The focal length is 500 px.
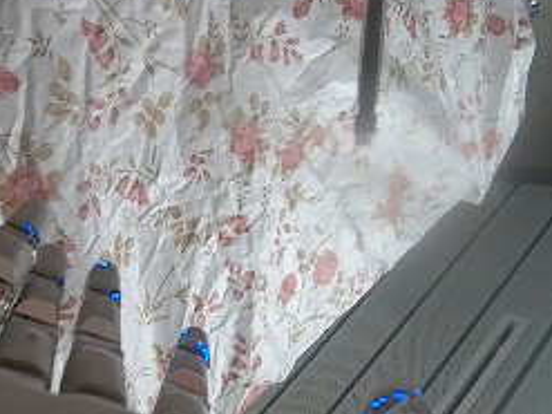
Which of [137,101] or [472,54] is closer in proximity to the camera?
[137,101]

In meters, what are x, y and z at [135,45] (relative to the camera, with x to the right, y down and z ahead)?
(-0.175, -0.182, 0.618)

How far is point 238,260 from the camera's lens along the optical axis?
30.67 inches

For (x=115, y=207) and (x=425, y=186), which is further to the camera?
(x=425, y=186)

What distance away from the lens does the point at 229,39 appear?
0.708 meters

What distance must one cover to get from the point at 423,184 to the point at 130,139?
0.670 metres

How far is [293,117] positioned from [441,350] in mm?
1346

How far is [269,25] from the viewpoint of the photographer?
0.743 metres

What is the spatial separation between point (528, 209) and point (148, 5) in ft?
6.932

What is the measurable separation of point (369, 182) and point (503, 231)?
1505 mm

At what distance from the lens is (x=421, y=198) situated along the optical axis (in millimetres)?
1126

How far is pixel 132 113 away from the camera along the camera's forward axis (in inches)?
24.94

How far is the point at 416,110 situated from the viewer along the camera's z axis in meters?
1.039

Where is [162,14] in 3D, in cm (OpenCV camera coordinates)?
(-14.5, -21.8, 63.6)

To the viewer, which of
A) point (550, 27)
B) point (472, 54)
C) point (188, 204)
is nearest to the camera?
point (188, 204)

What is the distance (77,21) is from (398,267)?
6.182 ft

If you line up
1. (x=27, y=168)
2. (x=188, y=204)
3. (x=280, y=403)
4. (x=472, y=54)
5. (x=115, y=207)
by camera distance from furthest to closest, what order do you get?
1. (x=280, y=403)
2. (x=472, y=54)
3. (x=188, y=204)
4. (x=115, y=207)
5. (x=27, y=168)

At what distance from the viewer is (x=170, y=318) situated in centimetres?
72.4

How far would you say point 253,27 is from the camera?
28.59 inches

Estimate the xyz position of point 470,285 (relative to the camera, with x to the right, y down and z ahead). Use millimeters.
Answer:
(696, 287, 2111)

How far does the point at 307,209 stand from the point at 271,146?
0.459 ft

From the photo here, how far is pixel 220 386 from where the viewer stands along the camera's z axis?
808 mm
